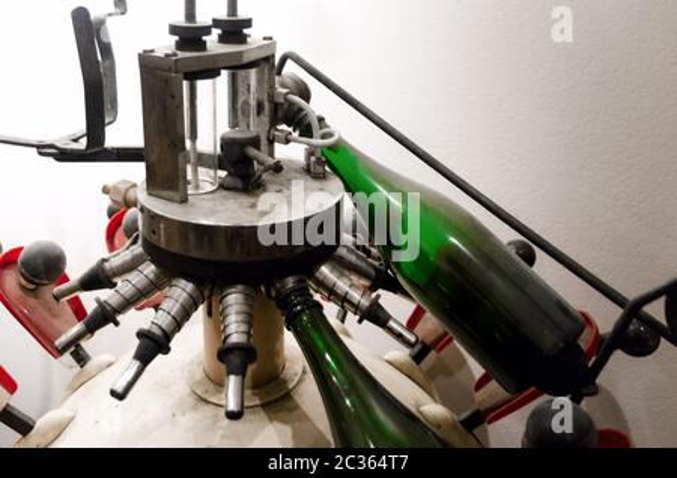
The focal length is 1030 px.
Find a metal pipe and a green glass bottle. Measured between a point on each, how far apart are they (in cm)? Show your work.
Metal pipe: pixel (471, 190), depth ~ 106.0 cm
Green glass bottle: pixel (470, 280), depth ~ 87.6 cm
Difference across the image ~ 8.9 cm
Depth difference = 106.0 - 87.6 = 18.4 cm
Straight-line distance = sqrt(difference across the image**2 + depth difference**2) = sqrt(8.9**2 + 18.4**2) = 20.4 cm
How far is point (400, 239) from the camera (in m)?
0.926
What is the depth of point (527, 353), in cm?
84.0
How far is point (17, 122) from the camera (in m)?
1.312
